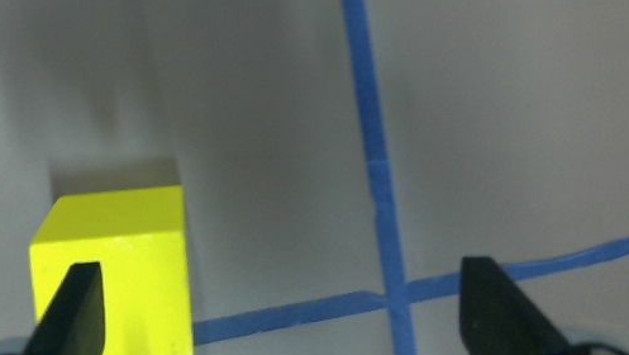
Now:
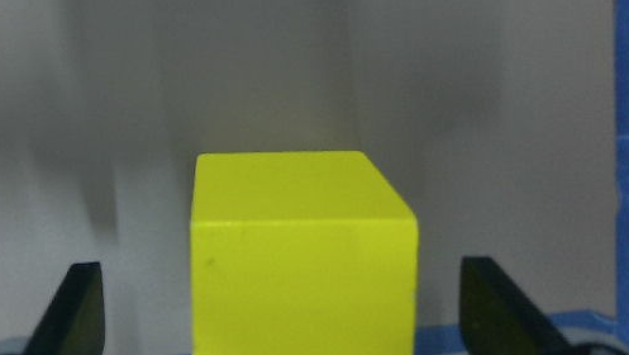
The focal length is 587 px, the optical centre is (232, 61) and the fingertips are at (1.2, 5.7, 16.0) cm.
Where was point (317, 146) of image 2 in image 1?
[148, 184]
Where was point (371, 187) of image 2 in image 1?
[166, 211]
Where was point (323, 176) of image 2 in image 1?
[139, 206]
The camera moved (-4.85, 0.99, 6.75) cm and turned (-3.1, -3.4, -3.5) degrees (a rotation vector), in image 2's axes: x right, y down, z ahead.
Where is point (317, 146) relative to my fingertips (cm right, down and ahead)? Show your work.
In image 1: (148, 184)
Lens distortion: small
Corrected for the turn = (148, 184) rotated by (3.1, 3.4, 3.5) degrees = (178, 146)
Parallax in x = 178 − 317 = -139 px
Pixels from centre = 178 − 232 = -54 px
Depth = (focal length × move right − pixels from centre × move ahead) ÷ parallax = (587 × (-4.85) − (-54) × 6.75) ÷ (-139) = (-2846.95 − (-364.5)) ÷ (-139) = -2482.45 ÷ (-139) = 17.9 cm
Right of the camera = (x − centre x) × depth ÷ focal length = (317 − 232) × 17.9 ÷ 587 = 2.6 cm
Down from the camera = (y − centre y) × depth ÷ focal length = (146 − 61) × 17.9 ÷ 587 = 2.6 cm
From the fingertips = (right, down, depth) − fingertips = (2.6, 2.6, 17.9) − (1.2, 5.7, 16.0) = (1.4, -3.1, 1.9) cm
Between the fingers? no
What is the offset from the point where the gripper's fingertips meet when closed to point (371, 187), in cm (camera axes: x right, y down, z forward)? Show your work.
In image 1: (166, 211)
Lens distortion: small
Corrected for the turn = (166, 211) rotated by (3.1, 3.4, 3.5) degrees = (194, 174)
Parallax in x = 194 − 371 = -177 px
Pixels from centre = 194 − 232 = -38 px
Depth = (focal length × move right − pixels from centre × move ahead) ÷ parallax = (587 × (-4.85) − (-38) × 6.75) ÷ (-177) = (-2846.95 − (-256.5)) ÷ (-177) = -2590.45 ÷ (-177) = 14.6 cm
Right of the camera = (x − centre x) × depth ÷ focal length = (371 − 232) × 14.6 ÷ 587 = 3.5 cm
Down from the camera = (y − centre y) × depth ÷ focal length = (187 − 61) × 14.6 ÷ 587 = 3.1 cm
From the fingertips = (right, down, depth) − fingertips = (3.5, 3.1, 14.6) − (1.2, 5.7, 16.0) = (2.3, -2.6, -1.4) cm
Between the fingers? no
